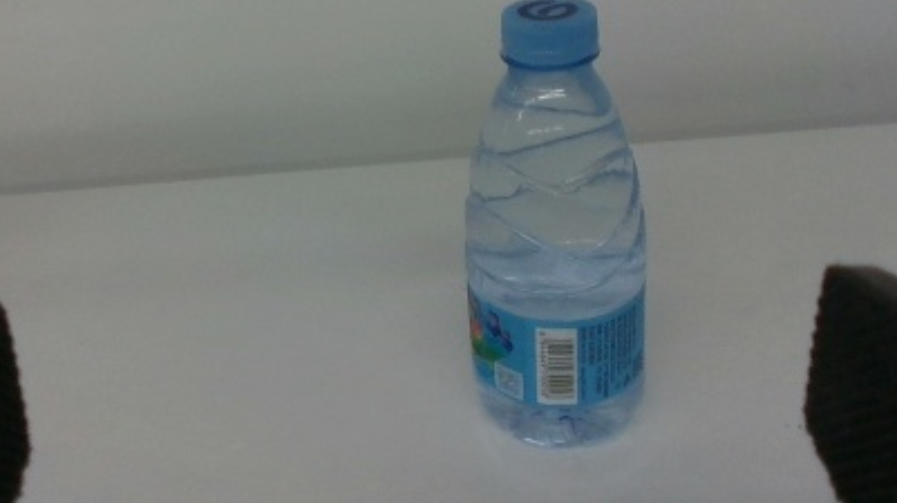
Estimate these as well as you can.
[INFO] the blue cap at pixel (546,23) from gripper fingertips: 208 mm
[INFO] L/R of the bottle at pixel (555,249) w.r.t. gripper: Right
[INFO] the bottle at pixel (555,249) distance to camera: 332 mm
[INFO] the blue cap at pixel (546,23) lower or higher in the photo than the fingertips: Higher
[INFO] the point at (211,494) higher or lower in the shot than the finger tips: Lower
